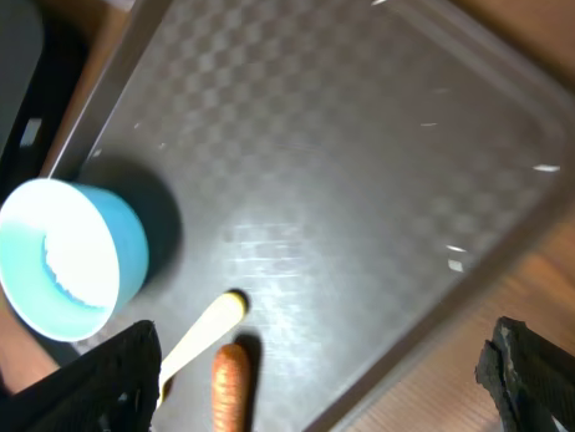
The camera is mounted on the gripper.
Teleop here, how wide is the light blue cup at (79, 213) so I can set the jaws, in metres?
about 0.118 metres
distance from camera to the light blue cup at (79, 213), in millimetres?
about 333 millimetres
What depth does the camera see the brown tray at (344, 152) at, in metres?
about 0.263 metres
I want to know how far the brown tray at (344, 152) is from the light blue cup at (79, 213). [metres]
about 0.229 metres
